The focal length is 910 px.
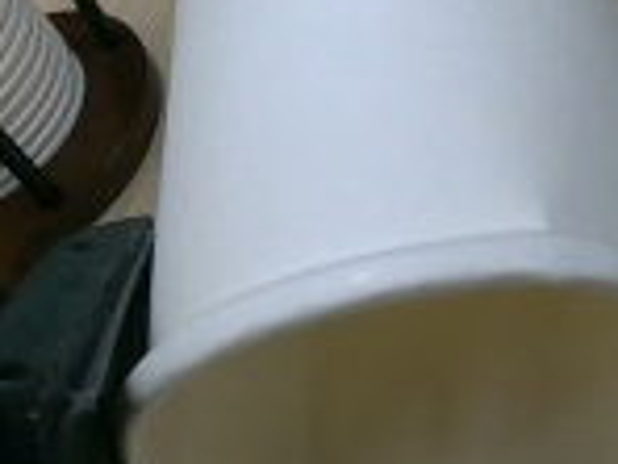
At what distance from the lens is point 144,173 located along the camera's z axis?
0.907 ft

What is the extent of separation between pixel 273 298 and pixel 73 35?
271 mm

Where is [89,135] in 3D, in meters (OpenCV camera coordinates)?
(-0.067, -0.029, 0.278)

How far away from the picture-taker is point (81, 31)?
1.014 feet

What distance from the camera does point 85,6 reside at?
11.43 inches

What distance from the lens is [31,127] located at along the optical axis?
0.269 metres

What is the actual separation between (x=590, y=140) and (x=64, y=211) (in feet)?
0.720

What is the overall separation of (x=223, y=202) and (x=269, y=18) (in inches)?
0.66

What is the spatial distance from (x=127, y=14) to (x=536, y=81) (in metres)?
0.283

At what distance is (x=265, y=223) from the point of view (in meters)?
0.066

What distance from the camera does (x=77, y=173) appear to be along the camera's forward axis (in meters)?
0.271

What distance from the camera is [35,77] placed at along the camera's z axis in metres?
0.267

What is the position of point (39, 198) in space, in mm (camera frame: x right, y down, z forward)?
(-77, -10, 263)

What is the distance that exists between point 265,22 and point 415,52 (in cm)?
1.5

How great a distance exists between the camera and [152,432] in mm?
73

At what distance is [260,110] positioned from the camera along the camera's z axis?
72 mm

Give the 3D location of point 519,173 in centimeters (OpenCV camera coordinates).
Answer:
(1.5, -0.4, 6.2)
